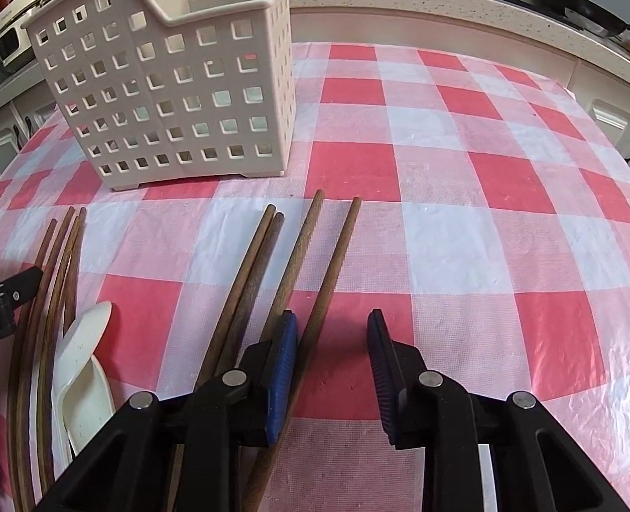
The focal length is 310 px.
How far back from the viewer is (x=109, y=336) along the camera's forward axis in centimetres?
13.3

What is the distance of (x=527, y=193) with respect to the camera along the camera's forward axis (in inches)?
6.75

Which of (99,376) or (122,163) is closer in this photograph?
(99,376)

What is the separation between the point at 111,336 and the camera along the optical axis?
0.133 m

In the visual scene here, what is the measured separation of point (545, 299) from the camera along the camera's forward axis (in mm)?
129

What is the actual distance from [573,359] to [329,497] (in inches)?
5.18

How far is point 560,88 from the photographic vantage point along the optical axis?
290 mm

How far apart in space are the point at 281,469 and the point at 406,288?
9.8cm

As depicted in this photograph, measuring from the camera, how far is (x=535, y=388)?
106 millimetres

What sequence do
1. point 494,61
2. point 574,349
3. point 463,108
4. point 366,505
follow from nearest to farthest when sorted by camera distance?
point 366,505, point 574,349, point 463,108, point 494,61

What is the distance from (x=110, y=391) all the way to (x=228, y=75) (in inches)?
6.17

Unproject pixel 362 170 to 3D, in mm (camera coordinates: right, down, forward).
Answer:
(30, -53, 187)

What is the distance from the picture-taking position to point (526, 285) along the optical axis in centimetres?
13.5

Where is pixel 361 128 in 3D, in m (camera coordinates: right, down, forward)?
(0.034, -0.094, 0.214)

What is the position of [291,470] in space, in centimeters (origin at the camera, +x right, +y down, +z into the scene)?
(-1.0, 8.3, 9.9)

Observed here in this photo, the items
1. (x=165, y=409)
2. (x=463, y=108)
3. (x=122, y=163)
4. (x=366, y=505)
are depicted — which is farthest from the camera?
(x=463, y=108)

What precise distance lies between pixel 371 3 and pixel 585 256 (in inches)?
13.94

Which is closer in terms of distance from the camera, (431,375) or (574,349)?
(431,375)

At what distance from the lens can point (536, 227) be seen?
0.510ft

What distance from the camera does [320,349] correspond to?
0.127m

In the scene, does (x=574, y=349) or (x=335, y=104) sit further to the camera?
(x=335, y=104)

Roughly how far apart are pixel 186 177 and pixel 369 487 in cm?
20.5

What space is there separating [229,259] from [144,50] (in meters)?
0.119
